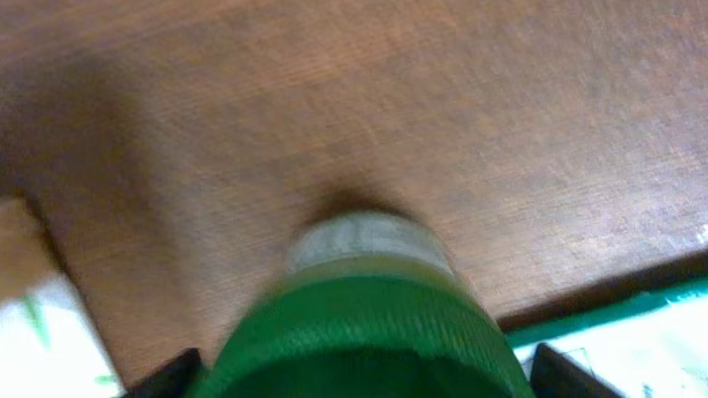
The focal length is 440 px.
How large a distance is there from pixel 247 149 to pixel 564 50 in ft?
0.340

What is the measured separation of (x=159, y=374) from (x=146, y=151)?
0.087 metres

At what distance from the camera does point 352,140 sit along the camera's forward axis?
0.141m

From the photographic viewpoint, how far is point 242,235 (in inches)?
5.84

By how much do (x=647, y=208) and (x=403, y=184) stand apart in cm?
8.2

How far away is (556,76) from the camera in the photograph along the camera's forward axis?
134 millimetres

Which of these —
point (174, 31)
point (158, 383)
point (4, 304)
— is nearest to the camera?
point (158, 383)

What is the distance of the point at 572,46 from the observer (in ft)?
0.435

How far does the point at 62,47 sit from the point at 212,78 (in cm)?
4.7

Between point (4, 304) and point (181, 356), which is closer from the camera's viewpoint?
point (181, 356)

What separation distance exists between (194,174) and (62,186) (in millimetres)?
45

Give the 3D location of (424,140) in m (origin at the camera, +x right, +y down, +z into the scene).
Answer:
(0.022, -0.018, 0.140)

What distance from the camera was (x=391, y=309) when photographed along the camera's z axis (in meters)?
0.064

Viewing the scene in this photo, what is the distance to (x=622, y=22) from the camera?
0.429 feet

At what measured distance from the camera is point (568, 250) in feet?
0.473

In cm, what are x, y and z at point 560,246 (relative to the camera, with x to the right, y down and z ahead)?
(7.0, 1.6, 14.4)

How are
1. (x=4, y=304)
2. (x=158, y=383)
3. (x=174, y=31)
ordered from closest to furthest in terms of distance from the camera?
(x=158, y=383), (x=4, y=304), (x=174, y=31)

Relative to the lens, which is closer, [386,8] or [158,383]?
[158,383]

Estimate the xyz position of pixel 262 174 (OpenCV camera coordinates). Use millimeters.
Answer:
(-30, -8, 144)

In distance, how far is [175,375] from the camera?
0.263ft

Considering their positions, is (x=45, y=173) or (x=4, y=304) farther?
(x=45, y=173)

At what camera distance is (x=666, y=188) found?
0.139 metres

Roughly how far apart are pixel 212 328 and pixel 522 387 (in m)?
0.118
